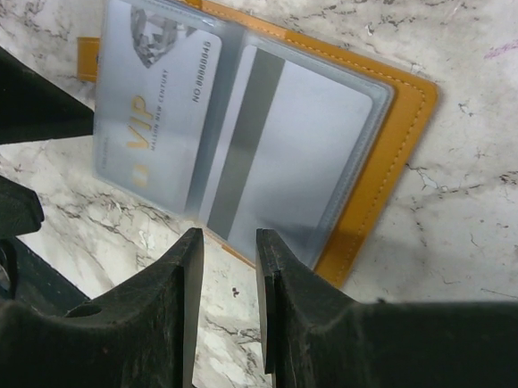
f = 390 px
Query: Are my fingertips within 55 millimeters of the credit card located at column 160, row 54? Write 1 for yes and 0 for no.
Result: 0
